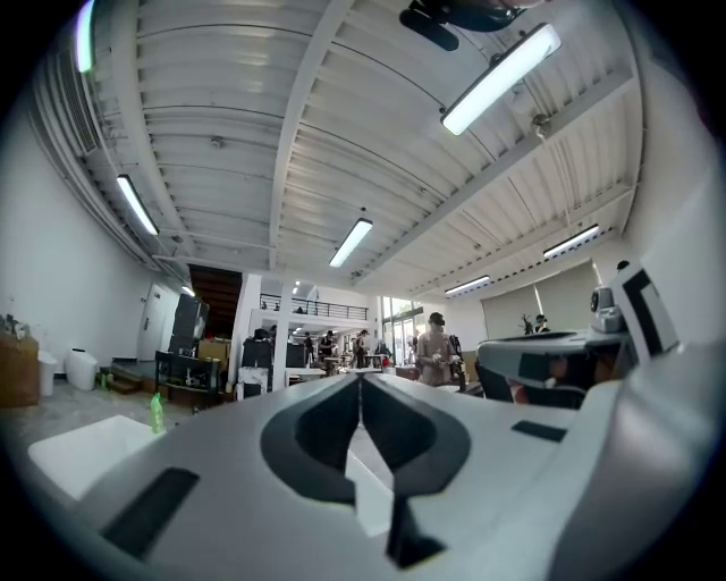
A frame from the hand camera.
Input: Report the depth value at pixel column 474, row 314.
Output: 4.36 metres
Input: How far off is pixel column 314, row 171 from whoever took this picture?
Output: 1.53 metres
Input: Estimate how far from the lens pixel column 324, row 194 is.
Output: 1.81 metres
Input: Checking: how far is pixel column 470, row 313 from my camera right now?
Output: 4.48 metres
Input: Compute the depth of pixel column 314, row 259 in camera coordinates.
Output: 3.18 metres
